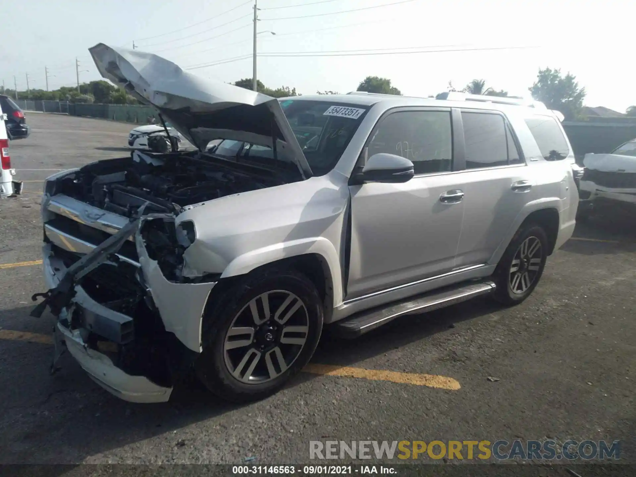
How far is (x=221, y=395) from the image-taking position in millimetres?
3141

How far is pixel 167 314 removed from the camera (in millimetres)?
2807

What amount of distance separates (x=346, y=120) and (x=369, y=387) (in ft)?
6.39

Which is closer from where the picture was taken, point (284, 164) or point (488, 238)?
point (284, 164)

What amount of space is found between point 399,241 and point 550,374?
1.58 m

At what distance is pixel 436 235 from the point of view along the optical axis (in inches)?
164

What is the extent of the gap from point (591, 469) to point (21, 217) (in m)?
7.66

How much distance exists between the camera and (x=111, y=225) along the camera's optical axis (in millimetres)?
3256

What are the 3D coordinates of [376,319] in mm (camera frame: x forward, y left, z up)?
(3746, -419, -583)

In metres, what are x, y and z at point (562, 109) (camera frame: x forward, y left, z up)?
(64.94, -30.57, 16.10)

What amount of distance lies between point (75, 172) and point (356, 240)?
2.36m

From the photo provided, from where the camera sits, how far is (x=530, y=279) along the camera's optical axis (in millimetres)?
5438

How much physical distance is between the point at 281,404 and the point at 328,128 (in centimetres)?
204

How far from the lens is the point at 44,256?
3.81m

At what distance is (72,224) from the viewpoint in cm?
372

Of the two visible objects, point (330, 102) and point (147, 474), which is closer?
point (147, 474)

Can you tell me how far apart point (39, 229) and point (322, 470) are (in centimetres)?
580

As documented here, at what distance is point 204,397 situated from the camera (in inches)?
132

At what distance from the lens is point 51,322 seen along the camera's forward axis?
423 cm

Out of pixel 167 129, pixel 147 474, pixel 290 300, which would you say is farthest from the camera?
pixel 167 129

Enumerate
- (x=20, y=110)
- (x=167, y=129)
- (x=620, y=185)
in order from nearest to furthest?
(x=167, y=129) < (x=620, y=185) < (x=20, y=110)

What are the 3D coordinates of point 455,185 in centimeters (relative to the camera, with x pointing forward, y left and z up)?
(426, -113, 43)

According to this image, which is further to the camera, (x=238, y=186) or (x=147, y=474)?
(x=238, y=186)
